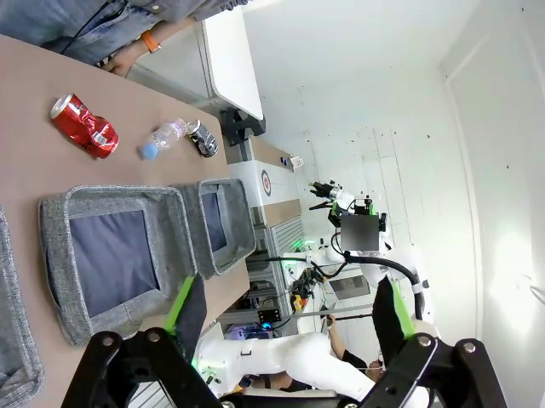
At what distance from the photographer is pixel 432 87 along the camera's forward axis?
2985mm

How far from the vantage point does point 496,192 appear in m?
2.357

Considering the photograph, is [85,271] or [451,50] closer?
[85,271]

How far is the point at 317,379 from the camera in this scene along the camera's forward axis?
739 mm

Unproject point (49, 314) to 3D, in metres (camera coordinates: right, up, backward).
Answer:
(-0.314, -0.148, -0.330)

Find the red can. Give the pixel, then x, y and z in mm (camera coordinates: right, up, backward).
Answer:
(83, 127), at (-298, 125, -405)

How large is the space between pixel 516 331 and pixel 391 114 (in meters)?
2.602

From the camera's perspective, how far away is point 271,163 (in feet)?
7.123

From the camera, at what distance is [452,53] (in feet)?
8.242

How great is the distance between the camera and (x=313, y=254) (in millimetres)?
1945

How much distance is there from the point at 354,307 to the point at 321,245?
0.869m

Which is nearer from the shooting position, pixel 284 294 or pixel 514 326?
pixel 284 294

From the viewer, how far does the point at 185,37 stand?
1.343m

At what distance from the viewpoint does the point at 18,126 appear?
0.320m

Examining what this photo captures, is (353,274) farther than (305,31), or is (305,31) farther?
(353,274)

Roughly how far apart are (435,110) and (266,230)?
2.457m

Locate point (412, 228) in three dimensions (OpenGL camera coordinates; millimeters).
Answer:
(1511, -228, -3184)

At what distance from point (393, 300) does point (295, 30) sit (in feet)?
7.951
